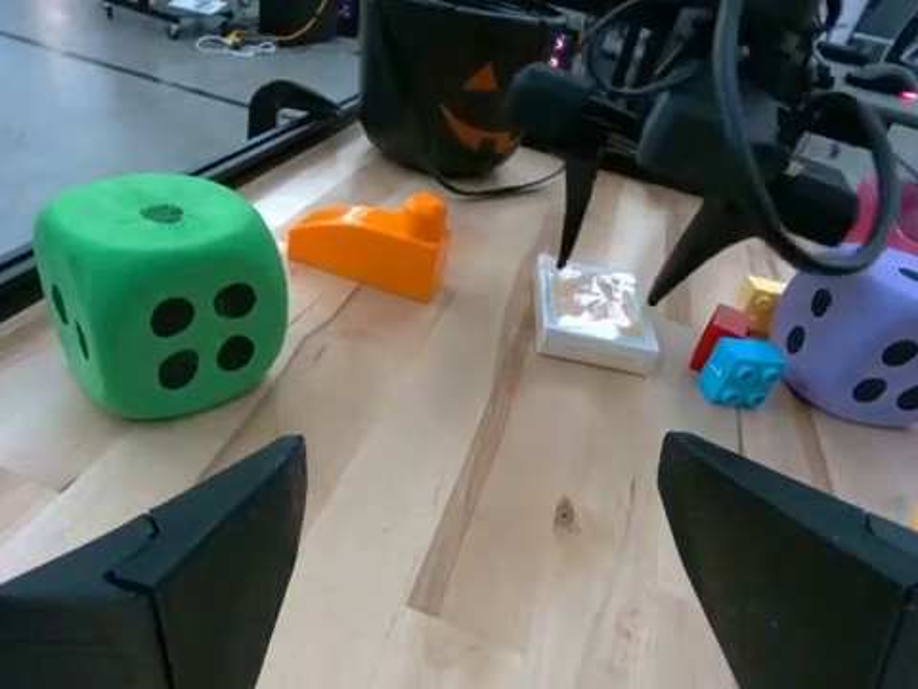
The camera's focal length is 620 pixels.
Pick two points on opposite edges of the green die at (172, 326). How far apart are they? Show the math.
Real size ≈ 10.3 cm
Endpoints: (143, 174), (189, 414)
Size in the image = √((189 - 143)² + (414 - 174)²) = 244 px
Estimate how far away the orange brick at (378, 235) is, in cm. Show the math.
Real size ≈ 9.3 cm
Endpoints: (300, 218), (447, 251)
Size in the image = √((447 - 300)² + (251 - 218)²) = 151 px
Depth = focal length × real size / size in the image = 620 × 9.3 / 151 = 38.2 cm
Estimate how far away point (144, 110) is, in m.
2.702
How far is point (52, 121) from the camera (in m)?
2.437
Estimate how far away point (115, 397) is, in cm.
23.9
